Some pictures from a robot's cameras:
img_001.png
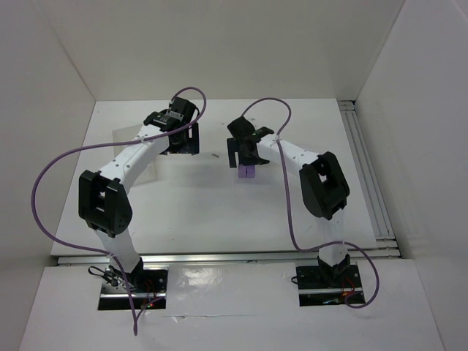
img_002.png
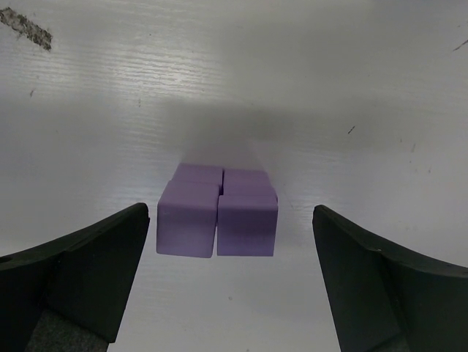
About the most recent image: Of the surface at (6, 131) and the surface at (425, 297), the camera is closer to the surface at (425, 297).
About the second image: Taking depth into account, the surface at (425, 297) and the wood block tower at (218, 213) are 0.10 m apart.
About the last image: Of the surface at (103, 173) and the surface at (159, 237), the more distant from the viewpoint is the surface at (103, 173).
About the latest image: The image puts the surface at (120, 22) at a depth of 0.16 m.
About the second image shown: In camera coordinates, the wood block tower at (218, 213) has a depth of 0.14 m.
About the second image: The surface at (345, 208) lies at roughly 0.21 m from the camera.
